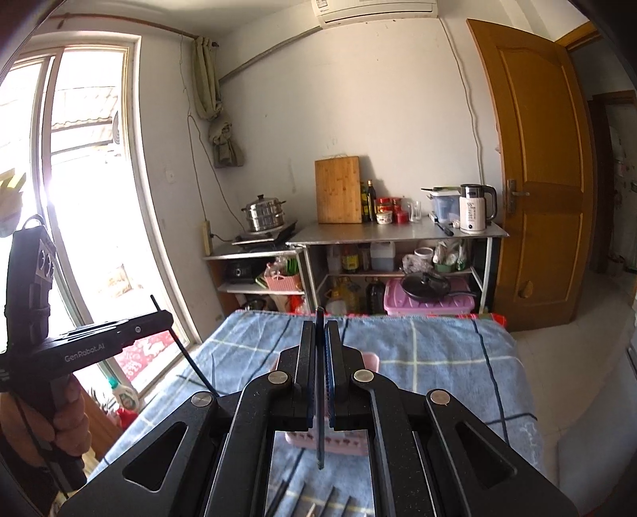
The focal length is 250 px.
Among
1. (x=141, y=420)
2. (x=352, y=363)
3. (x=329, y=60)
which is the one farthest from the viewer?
(x=329, y=60)

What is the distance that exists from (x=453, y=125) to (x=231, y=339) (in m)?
1.671

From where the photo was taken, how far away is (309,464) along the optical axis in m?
0.285

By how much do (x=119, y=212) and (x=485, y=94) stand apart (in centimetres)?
352.7

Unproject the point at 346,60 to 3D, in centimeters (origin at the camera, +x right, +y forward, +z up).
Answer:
(20.6, 122.7, 142.1)

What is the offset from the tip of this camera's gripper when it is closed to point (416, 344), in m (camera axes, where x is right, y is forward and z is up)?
(0.221, 0.367, -0.138)

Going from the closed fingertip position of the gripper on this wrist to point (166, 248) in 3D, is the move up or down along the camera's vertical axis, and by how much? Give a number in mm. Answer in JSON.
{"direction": "up", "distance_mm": 148}

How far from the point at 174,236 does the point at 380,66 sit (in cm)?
175.5

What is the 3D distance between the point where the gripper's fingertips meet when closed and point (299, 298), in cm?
160.8

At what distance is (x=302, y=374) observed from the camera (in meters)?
0.082

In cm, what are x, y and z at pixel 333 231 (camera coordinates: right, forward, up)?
(9.7, 147.9, 21.7)

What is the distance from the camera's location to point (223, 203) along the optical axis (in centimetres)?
172.1

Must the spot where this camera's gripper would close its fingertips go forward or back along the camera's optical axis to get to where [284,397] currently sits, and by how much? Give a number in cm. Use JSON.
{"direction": "back", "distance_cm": 5.7}

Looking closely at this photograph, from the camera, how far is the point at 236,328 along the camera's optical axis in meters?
0.678

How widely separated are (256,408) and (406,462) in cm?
4.4

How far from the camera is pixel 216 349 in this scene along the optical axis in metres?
0.595

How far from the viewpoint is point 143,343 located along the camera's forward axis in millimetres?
1759

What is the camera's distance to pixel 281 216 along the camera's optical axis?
1571 mm

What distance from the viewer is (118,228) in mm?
2332

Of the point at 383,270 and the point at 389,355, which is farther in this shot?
the point at 383,270

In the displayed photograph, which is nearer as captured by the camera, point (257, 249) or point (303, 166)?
point (257, 249)

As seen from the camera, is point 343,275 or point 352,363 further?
point 343,275

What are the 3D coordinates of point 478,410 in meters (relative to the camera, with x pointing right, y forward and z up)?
(0.276, 0.297, -0.245)

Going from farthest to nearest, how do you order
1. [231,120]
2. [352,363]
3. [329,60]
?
[231,120] > [329,60] > [352,363]

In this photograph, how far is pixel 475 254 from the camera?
4.398 ft

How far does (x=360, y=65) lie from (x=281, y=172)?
99.3 cm

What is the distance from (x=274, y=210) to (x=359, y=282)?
0.785m
